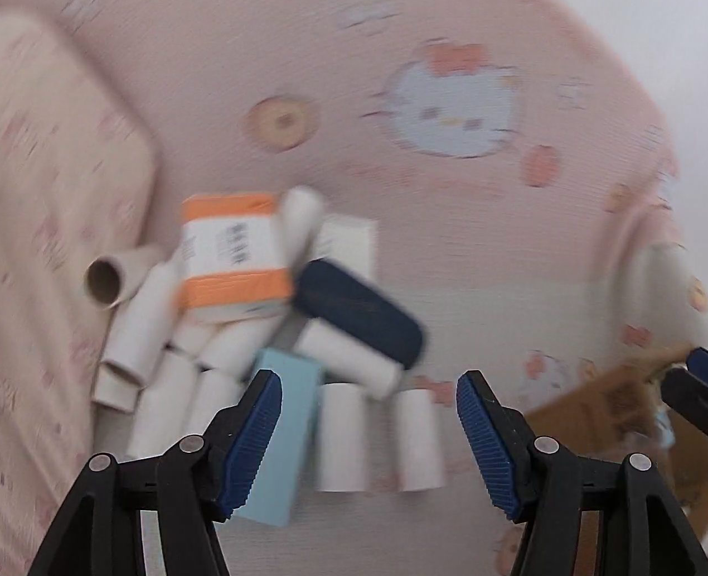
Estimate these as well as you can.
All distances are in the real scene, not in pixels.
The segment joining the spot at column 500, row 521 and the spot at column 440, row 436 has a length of 5.0 inches.
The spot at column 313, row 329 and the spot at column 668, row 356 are 18.3 inches apart.
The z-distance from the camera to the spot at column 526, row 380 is 16.0 inches.
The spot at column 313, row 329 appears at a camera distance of 12.1 inches.
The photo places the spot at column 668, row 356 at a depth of 12.3 inches.
